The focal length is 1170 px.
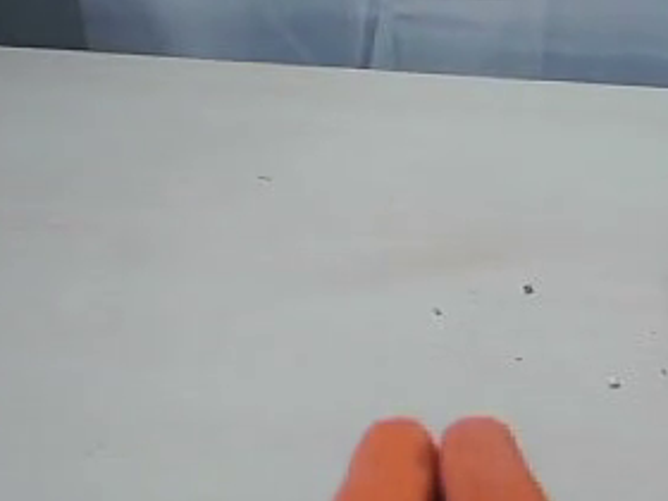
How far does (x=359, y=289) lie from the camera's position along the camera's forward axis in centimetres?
49.4

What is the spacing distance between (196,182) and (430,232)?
4.84 inches

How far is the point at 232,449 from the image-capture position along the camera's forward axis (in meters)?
0.411

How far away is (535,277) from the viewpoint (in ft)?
1.633

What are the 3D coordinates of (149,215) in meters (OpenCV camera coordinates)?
(-0.085, -0.016, 0.551)

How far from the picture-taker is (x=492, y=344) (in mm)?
459

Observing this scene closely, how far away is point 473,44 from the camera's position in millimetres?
722

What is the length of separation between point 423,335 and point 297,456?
8.4cm

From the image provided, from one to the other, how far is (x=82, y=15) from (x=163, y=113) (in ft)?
0.524

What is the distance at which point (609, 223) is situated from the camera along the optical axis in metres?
0.538

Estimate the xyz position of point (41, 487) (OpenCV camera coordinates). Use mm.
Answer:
(-95, 77, 399)

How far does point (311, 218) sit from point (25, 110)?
20.0 cm

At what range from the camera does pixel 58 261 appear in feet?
1.705

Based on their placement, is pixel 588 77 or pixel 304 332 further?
pixel 588 77

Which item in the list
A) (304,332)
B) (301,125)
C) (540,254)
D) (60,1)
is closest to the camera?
(304,332)

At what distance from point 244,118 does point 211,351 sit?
0.696ft

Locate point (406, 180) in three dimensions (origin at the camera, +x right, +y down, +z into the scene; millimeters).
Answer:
(36, -35, 578)

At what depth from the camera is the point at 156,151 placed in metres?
0.608

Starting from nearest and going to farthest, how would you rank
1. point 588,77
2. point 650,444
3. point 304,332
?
1. point 650,444
2. point 304,332
3. point 588,77

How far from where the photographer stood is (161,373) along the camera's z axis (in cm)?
44.9

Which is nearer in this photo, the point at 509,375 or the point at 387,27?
the point at 509,375

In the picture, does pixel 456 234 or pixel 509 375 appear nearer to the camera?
pixel 509 375

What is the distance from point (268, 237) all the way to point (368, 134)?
0.115 m
